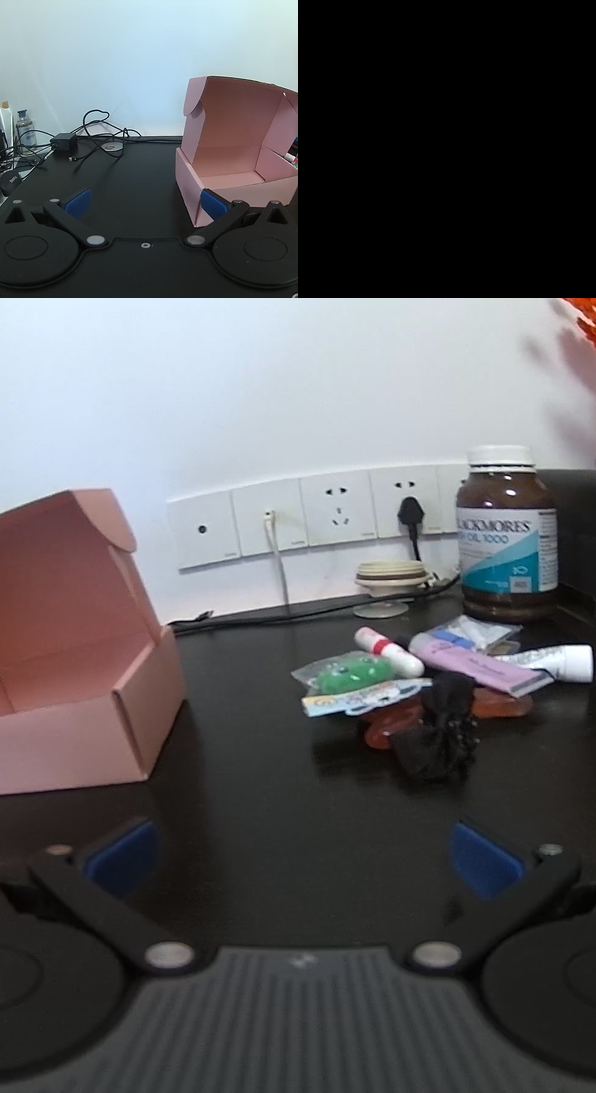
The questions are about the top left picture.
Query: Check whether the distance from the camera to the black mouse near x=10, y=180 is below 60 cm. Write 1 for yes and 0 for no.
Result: 1
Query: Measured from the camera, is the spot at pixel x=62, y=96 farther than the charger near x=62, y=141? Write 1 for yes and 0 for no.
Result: 1
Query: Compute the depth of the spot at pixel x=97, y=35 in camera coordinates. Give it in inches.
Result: 16.4 in
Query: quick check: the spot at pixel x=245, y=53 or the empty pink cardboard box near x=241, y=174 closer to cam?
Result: the empty pink cardboard box near x=241, y=174
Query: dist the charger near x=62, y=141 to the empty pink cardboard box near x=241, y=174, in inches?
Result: 16.2 in
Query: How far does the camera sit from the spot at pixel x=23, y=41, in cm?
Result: 38.7 cm
